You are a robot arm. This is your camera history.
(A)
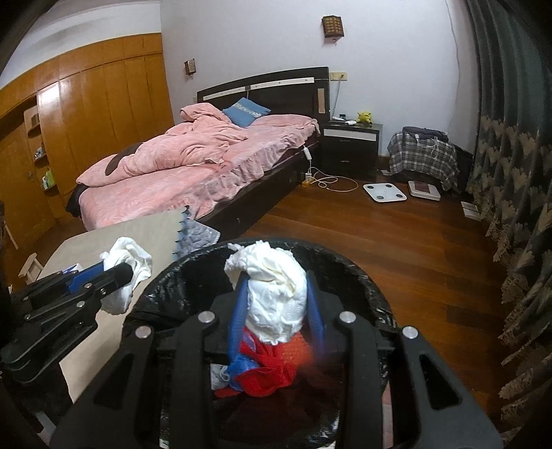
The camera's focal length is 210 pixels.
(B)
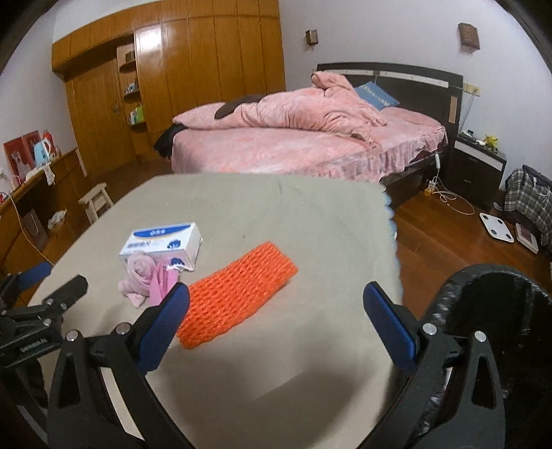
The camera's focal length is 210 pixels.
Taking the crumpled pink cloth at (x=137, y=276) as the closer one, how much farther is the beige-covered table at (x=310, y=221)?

Roughly 114mm.

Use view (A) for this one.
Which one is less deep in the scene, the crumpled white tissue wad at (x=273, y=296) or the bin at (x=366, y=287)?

Closer: the crumpled white tissue wad

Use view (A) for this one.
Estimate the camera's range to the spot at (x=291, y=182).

1621mm from the camera.

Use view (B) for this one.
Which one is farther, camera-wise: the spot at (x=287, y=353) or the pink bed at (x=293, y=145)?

The pink bed at (x=293, y=145) is more distant.

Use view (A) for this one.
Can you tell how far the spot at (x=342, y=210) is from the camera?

It's roughly 1373mm from the lens.

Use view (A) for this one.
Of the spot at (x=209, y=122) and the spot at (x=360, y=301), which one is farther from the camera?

The spot at (x=209, y=122) is further.

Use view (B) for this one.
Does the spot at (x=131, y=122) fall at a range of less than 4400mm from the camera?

Yep

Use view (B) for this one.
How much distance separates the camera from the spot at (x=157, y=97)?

I'd say 2157mm.

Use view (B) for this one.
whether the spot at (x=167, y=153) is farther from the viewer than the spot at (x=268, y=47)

Nope

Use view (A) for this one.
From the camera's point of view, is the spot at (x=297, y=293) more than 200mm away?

Nope

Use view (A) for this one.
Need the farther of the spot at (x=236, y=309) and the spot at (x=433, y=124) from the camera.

I think the spot at (x=433, y=124).

